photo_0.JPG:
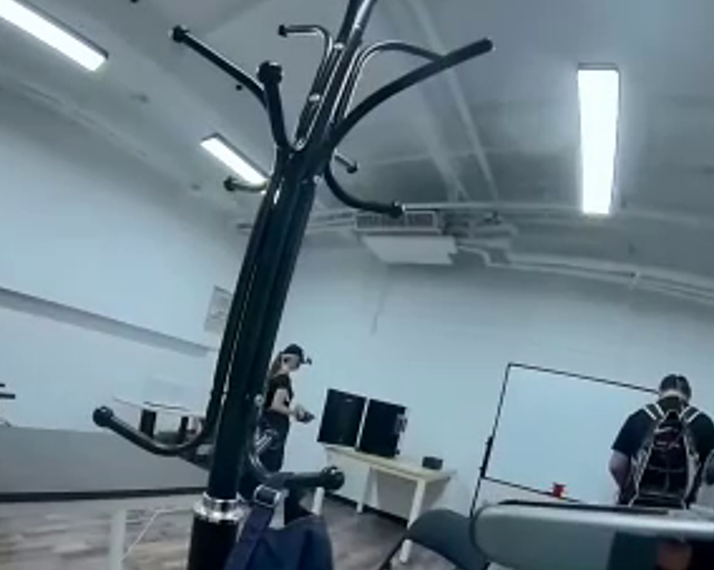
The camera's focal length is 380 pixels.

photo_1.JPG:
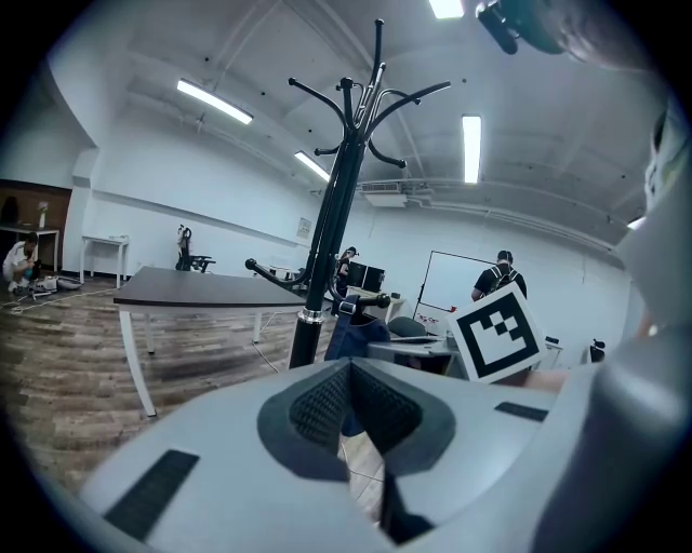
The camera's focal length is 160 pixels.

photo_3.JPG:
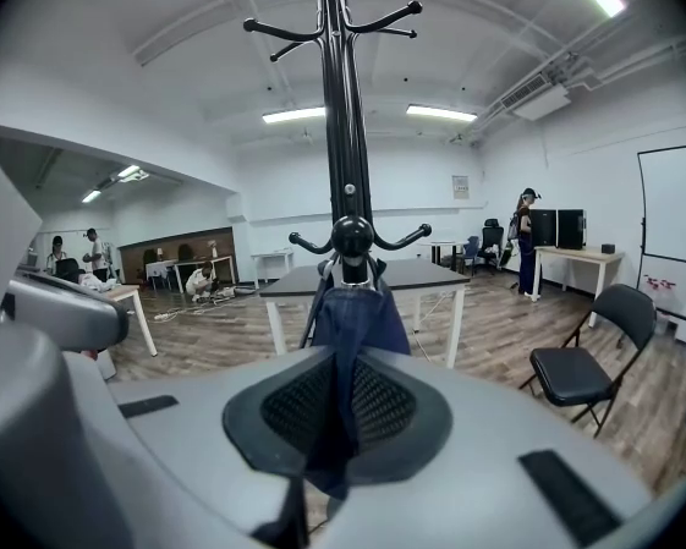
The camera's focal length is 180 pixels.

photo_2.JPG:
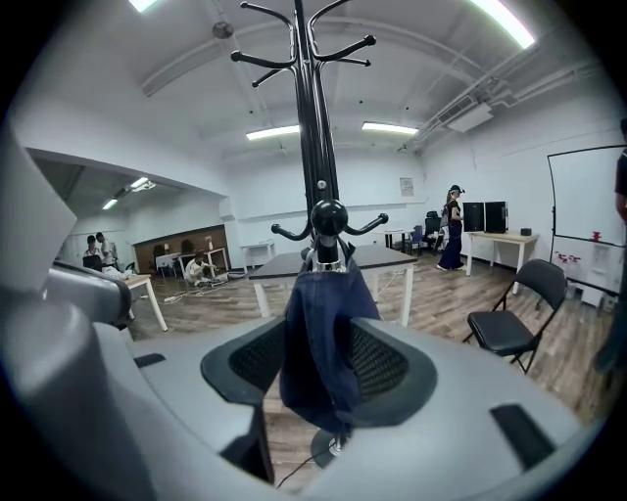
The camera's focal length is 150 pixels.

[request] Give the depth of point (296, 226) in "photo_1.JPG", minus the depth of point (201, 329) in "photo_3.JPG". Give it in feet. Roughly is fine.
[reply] 8 feet
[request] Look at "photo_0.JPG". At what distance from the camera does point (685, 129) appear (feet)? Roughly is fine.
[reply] ~7 feet
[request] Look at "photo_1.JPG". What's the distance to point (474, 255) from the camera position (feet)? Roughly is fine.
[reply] ~9 feet
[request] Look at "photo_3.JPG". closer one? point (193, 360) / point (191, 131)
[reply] point (193, 360)
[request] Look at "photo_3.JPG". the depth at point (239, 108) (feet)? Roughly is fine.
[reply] ~7 feet
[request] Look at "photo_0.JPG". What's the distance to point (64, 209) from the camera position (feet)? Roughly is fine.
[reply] ~11 feet
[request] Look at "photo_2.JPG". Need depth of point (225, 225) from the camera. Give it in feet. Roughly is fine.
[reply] ~12 feet
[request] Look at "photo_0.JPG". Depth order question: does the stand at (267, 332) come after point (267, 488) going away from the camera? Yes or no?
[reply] yes
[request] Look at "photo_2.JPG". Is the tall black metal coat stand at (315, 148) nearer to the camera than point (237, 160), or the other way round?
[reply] the tall black metal coat stand at (315, 148)
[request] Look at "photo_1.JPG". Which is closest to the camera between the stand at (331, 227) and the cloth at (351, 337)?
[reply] the cloth
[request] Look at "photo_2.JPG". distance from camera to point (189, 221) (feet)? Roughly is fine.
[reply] ~12 feet
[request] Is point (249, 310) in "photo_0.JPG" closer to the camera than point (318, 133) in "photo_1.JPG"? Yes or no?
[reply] yes
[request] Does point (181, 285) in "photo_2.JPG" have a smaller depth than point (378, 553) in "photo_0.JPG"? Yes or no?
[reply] no
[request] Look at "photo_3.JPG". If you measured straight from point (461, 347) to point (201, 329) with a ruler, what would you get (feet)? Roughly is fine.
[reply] ~10 feet
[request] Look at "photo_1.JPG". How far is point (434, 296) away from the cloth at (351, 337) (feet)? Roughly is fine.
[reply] ~9 feet
